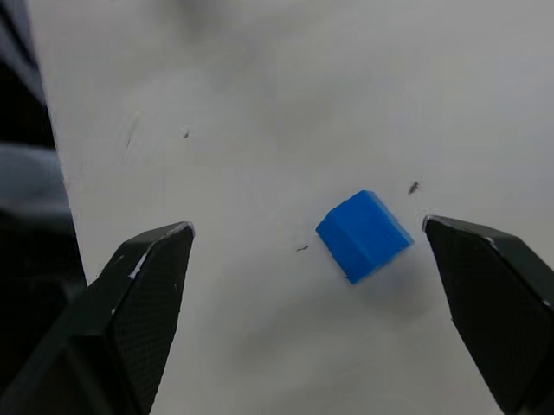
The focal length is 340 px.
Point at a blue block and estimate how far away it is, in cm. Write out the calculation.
Position in the image: (360, 233)
Edge pixels: (342, 203), (383, 263)
Apparent span = sqrt((383 - 342)^2 + (263 - 203)^2) = 73 px
True span: about 3.0 cm
Distance = focal length * true span / apparent span = 340 * 3.0 / 73 = 14.0 cm
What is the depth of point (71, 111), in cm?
20.0
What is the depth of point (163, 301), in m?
0.08
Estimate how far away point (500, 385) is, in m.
0.07
